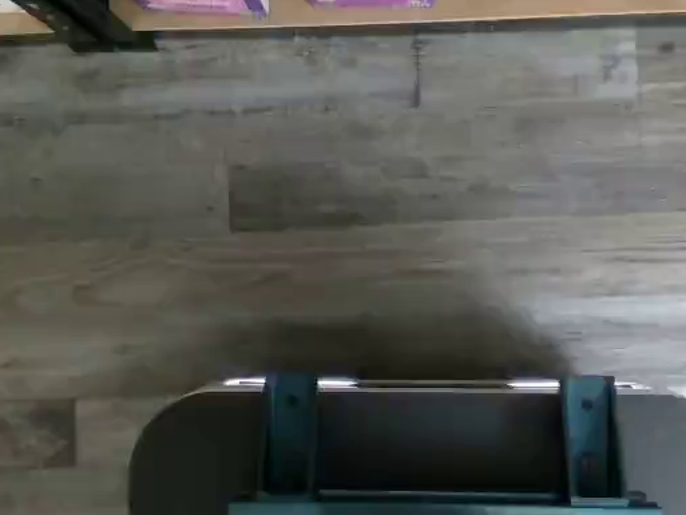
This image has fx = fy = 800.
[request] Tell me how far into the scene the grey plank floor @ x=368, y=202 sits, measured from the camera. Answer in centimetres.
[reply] Roughly 98.9 centimetres from the viewpoint.
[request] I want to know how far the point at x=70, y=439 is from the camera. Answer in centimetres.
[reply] 100.9 centimetres.
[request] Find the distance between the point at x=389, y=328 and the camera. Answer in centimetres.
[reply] The depth is 98.3 centimetres.
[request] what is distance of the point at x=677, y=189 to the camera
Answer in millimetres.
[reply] About 965 millimetres from the camera.
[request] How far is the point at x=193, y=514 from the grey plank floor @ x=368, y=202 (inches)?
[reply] Somewhere around 17.8 inches.
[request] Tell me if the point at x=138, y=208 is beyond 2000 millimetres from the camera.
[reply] No
